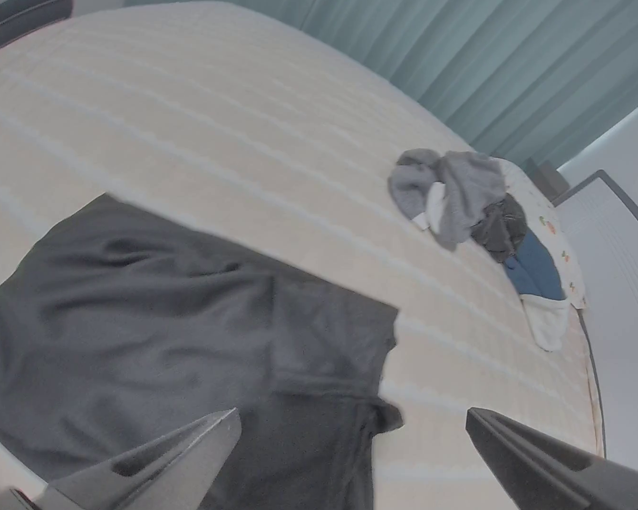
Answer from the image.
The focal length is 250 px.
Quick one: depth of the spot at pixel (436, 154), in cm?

It's 42.3 cm away.

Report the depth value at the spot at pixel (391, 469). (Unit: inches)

It's about 5.9 in away.

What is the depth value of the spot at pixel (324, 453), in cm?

The depth is 13.3 cm.

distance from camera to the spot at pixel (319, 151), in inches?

Around 14.2 in.

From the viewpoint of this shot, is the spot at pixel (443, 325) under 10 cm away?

no

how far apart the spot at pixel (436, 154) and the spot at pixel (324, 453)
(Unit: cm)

Best guess: 48.8 cm.

